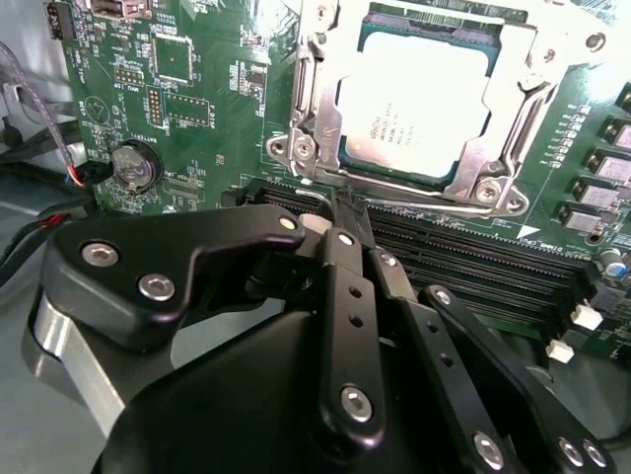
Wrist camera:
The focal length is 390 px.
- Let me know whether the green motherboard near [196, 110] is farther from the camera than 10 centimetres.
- yes
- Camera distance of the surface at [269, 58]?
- I'd say 14.0 centimetres.
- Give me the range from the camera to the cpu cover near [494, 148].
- Depth: 13.2 centimetres.
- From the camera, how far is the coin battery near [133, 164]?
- About 17.5 centimetres from the camera.
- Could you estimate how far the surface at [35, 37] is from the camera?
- Roughly 17.5 centimetres.
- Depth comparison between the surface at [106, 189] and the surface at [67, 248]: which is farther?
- It's the surface at [106, 189].
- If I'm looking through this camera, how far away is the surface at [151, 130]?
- It's 17.0 centimetres away.
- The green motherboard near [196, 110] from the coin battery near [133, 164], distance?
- It's about 4.2 centimetres.
